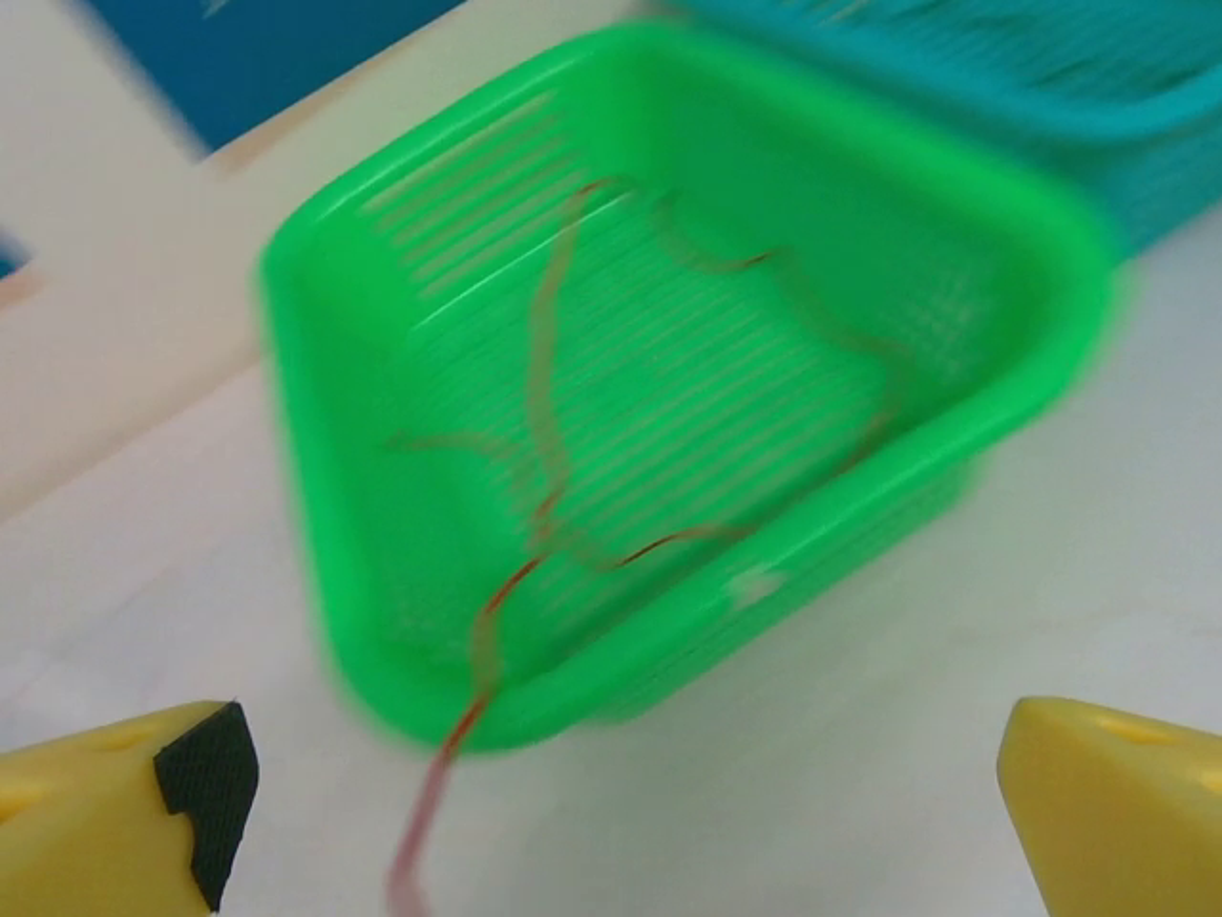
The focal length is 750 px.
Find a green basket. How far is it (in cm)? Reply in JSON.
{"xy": [715, 405], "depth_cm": 35.3}
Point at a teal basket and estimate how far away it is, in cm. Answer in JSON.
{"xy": [1100, 90], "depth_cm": 38.8}
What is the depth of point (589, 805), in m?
0.27
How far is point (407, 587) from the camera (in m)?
0.26
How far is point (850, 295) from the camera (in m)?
0.33
